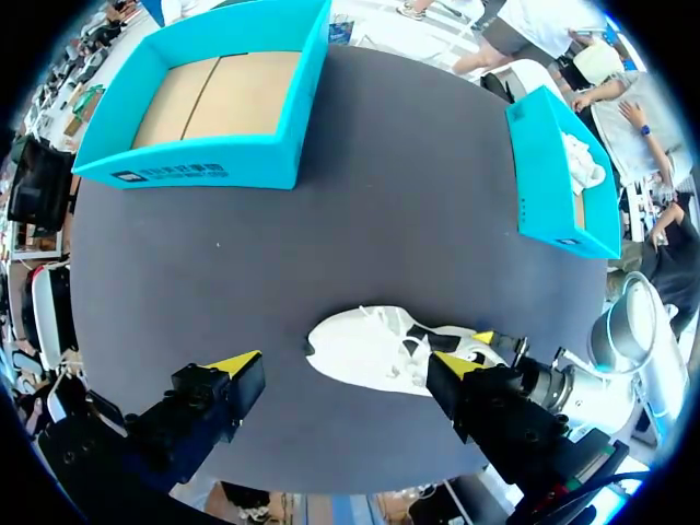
Depth to point (427, 286), please. Use a full sentence. The camera sees point (427, 286) at a depth of 337 mm.
Estimate the distance from the camera to point (193, 252). Use a full sentence. Relative to the camera, point (193, 252) sits at a depth of 289 mm.
Depth check: is point (231, 153) in front of point (466, 277) from the camera's point of view? (Y/N) Y.
What's the straight distance from point (231, 153) over to point (466, 277)? Use a full sentence. From point (231, 153) to point (466, 277) it is 368 mm.
I want to know how far point (455, 313) is from the camera. Use a full sentence. In this image, the depth of point (455, 313) is roughly 346 mm.
